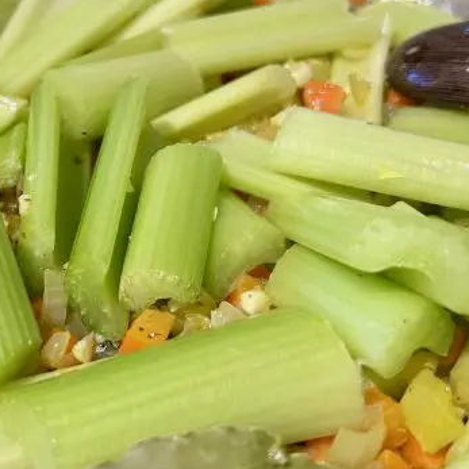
Give me the range from the camera to the diced yellow vegetable at 431,412. Use cm. A rough figure will do.
Answer:
Maybe 28cm.
Tell me the width of the diced yellow vegetable at 431,412 in the real world. Use cm. A rough figure will do.
Answer:
Somewhere near 1cm.
Camera-to-pale green celery rib at 187,393 range? Use cm. A rough figure will do.
Answer:
Around 27cm.
